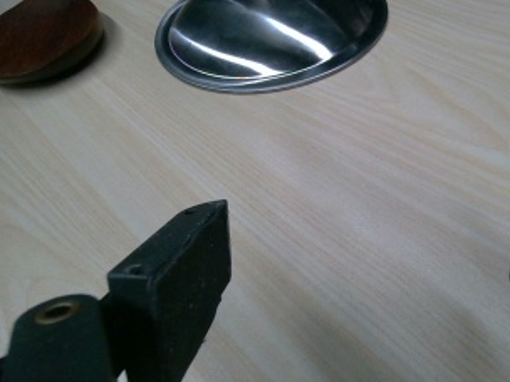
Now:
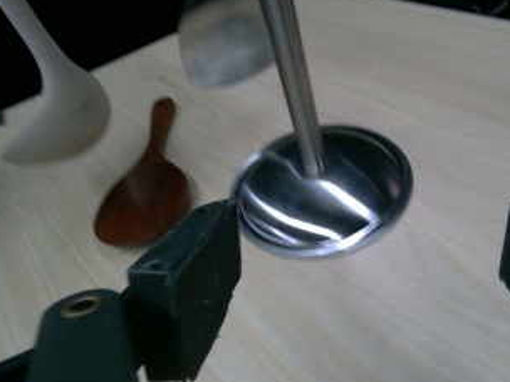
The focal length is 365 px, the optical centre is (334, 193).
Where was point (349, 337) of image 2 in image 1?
[295, 172]
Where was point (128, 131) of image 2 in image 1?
out of view
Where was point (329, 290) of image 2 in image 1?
[273, 125]
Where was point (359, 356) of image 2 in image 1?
[307, 191]
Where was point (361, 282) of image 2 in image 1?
[315, 115]
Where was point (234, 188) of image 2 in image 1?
[162, 27]
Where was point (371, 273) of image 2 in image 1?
[328, 107]
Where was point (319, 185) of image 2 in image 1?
[268, 13]
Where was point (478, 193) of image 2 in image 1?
[469, 25]
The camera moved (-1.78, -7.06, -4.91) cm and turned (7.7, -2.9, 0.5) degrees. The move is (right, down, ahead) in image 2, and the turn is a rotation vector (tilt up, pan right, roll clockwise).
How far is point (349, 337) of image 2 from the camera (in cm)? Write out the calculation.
Match in image 1: (295, 172)
Lens distortion: small
Without the rotation = (295, 172) rotated by (-7.7, 2.9, -0.5) degrees = (314, 221)
Disparity in y = 221 - 337 = -116 px
Pixels from centre = 221 - 193 = 28 px
Depth = (focal length × move down - pixels from centre × move ahead) / disparity = (365 × (-7.06) - 28 × (-4.91)) / (-116) = (-2576.9 - (-137.48)) / (-116) = -2439.42 / (-116) = 21.0 cm
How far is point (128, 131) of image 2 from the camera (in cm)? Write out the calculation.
Match in image 1: out of view, so can't triangulate
Depth ≈ 38.7 cm
